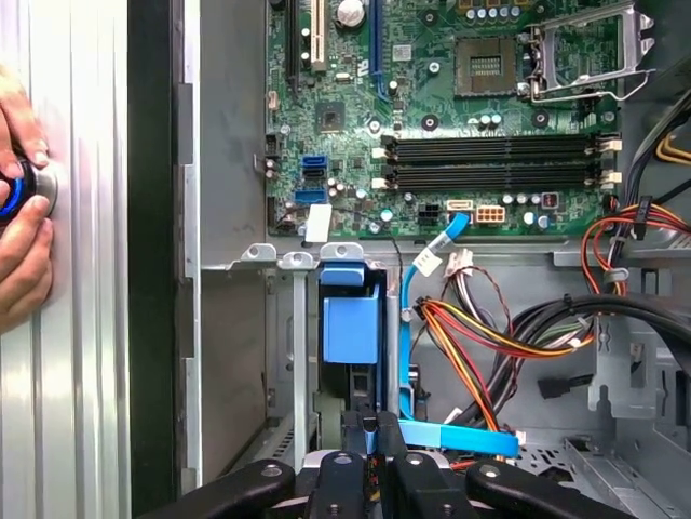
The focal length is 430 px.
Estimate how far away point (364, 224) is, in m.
0.31
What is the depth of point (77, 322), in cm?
36.4
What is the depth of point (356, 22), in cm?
30.6
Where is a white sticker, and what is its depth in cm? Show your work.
Location: (320, 211)
Edge pixels: (316, 242), (321, 204)
Apparent size = √((321 − 316)² + (242 − 204)²) = 38 px
Physical size ≈ 2.4 cm
Depth = focal length × physical size / apparent size = 430 × 2.4 / 38 = 27.2 cm
